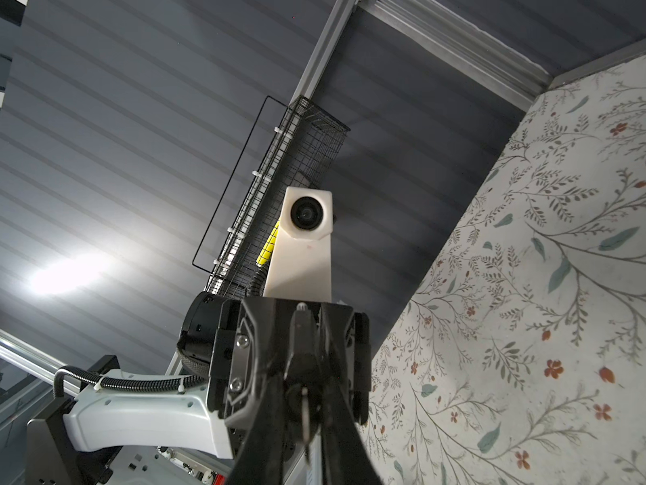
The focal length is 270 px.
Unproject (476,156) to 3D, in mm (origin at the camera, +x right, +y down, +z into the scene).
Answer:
(303, -161, 560)

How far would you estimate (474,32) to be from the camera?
48.4 cm

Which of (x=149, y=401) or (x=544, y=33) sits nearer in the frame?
(x=149, y=401)

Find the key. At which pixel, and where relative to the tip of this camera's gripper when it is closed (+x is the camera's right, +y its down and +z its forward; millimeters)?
[305, 414], offset (2, 2, -9)

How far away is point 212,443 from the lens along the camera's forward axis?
26.0 centimetres

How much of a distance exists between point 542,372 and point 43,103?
0.91m

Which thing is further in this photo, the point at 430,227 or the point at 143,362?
the point at 143,362

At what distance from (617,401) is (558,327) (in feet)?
0.23

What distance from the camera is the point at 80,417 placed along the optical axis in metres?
0.27

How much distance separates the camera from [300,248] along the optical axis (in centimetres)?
18.1

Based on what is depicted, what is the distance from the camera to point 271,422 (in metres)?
0.07

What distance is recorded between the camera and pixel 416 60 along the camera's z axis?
0.52 m

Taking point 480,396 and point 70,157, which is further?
point 70,157

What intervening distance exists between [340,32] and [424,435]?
0.61 meters

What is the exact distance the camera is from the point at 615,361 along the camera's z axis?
0.753 ft

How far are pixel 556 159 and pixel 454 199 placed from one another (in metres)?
0.20

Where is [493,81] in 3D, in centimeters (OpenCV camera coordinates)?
(31.8, -28.3, 52.5)

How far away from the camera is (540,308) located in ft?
0.99
